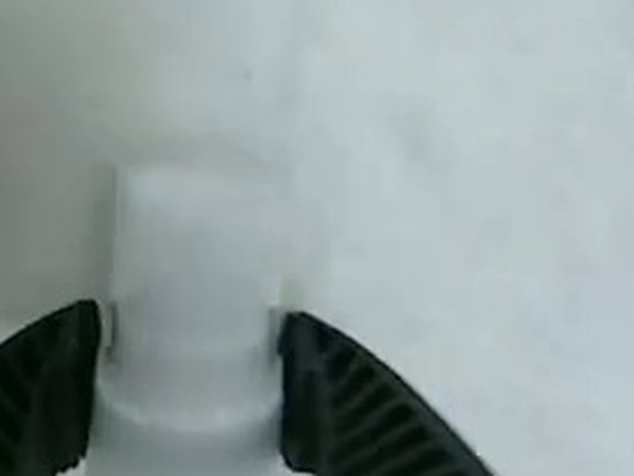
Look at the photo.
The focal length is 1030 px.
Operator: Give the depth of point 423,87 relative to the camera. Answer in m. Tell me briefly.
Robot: In this image, the depth of point 423,87 is roughly 0.13 m.
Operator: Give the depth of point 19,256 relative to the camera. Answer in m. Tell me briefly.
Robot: In this image, the depth of point 19,256 is roughly 0.13 m.
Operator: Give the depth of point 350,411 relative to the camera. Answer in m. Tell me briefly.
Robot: In this image, the depth of point 350,411 is roughly 0.12 m.
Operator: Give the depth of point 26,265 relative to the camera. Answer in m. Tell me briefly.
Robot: In this image, the depth of point 26,265 is roughly 0.13 m.
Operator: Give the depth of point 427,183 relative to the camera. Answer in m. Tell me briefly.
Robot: In this image, the depth of point 427,183 is roughly 0.13 m.
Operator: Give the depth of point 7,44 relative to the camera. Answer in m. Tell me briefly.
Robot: In this image, the depth of point 7,44 is roughly 0.12 m.
